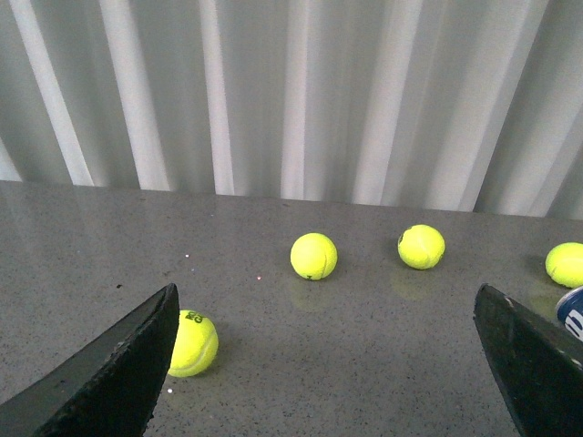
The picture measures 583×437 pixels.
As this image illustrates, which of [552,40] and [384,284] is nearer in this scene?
[384,284]

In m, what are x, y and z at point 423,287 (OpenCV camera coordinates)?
(0.194, 0.093, 0.533)

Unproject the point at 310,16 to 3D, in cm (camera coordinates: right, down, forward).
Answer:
(2.9, -32.0, 55.9)

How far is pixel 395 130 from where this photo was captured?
658 millimetres

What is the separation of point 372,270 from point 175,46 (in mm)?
502

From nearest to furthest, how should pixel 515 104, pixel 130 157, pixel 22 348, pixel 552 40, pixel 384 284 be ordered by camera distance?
pixel 22 348
pixel 384 284
pixel 552 40
pixel 515 104
pixel 130 157

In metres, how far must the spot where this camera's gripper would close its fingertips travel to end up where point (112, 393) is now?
0.055

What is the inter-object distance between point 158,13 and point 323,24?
0.270 m

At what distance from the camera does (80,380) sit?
64mm

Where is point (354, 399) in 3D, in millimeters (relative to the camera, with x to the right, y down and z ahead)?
(66, 182, 374)

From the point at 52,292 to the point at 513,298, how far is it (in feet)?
2.111

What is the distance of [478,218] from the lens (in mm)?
724

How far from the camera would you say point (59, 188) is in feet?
2.472

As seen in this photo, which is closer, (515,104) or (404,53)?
(404,53)

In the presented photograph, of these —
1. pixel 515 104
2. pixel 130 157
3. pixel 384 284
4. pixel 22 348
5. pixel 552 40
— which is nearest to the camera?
pixel 22 348

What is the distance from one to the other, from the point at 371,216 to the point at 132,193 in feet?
1.597

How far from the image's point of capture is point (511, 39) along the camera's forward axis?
564 mm

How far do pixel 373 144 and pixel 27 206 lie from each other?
661 mm

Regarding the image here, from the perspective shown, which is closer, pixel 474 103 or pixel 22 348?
pixel 22 348

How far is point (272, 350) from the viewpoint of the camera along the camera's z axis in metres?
0.421

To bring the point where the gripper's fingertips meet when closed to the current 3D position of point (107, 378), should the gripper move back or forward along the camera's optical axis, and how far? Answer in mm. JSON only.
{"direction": "back", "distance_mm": 35}

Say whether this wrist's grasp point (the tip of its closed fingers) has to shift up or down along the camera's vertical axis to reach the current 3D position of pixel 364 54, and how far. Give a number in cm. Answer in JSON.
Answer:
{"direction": "up", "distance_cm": 30.7}

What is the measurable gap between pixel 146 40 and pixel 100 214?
1.035 ft

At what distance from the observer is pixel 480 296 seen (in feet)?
0.323

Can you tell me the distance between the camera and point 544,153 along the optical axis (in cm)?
66.2

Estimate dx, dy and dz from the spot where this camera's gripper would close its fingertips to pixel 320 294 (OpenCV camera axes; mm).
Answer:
(32, 77, 406)

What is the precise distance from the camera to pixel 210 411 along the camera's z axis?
0.355 metres
